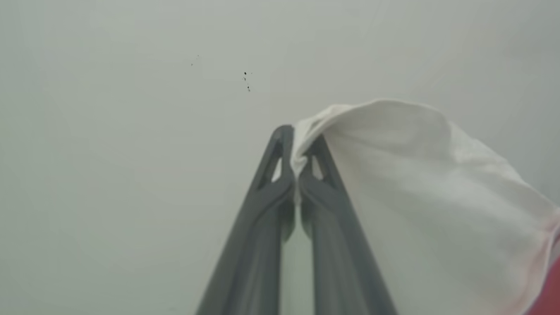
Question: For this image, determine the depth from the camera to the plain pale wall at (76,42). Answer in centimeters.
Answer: 47.3 centimeters

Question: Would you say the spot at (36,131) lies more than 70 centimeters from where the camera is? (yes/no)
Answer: No

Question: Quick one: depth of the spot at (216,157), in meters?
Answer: 0.535 meters

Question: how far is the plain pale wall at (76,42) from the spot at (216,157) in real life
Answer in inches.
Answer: 9.6 inches

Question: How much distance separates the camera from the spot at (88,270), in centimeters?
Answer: 52.5 centimeters

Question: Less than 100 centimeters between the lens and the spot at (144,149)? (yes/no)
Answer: Yes

